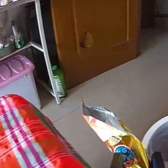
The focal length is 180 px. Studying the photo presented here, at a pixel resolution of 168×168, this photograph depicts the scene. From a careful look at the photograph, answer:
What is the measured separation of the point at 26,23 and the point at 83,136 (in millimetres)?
922

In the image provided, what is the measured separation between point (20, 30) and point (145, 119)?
3.454 ft

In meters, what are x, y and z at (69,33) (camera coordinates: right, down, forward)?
(-0.112, -0.344, 1.180)

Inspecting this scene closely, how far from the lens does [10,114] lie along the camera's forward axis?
343 millimetres

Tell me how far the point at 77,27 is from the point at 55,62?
284 mm

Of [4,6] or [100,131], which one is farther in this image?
[4,6]

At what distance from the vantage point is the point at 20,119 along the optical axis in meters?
0.323

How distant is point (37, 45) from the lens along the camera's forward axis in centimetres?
111.2

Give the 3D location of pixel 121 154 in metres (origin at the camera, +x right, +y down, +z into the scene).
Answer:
(0.022, 0.043, 0.100)

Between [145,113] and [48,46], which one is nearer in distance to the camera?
[145,113]

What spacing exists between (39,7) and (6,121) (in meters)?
0.748

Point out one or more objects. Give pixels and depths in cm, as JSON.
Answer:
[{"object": "gold foil snack bag", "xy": [127, 152], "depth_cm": 10.8}, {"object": "plaid cloth", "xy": [9, 144], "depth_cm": 27.3}]

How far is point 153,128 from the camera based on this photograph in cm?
30.2

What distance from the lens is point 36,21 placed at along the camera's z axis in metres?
1.207

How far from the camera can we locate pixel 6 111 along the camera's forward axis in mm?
352

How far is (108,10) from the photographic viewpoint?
1271mm

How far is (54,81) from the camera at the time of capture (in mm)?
1155

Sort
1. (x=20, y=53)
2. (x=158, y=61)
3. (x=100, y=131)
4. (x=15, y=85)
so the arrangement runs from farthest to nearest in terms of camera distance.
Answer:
1. (x=158, y=61)
2. (x=20, y=53)
3. (x=15, y=85)
4. (x=100, y=131)
